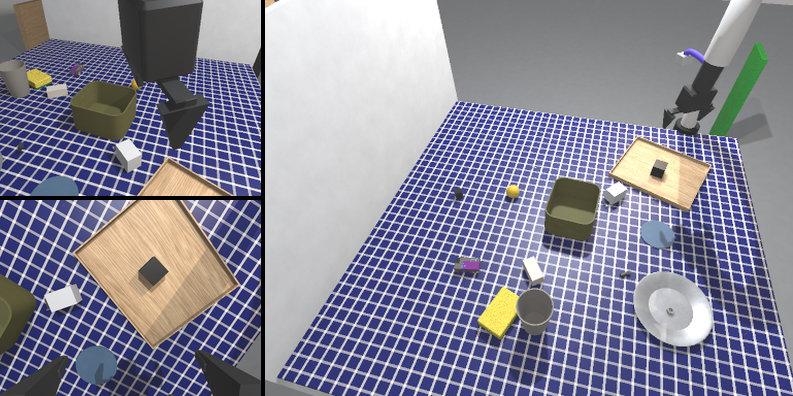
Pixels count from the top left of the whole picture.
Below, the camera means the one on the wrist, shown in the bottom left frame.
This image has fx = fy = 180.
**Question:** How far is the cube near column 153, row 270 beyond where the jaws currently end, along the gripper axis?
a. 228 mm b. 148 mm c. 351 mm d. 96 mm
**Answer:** a. 228 mm

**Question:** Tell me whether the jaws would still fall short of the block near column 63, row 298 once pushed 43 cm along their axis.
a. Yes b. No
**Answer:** b. No

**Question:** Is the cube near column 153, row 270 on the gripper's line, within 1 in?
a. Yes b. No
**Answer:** b. No

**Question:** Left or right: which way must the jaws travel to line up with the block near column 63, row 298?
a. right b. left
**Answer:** b. left

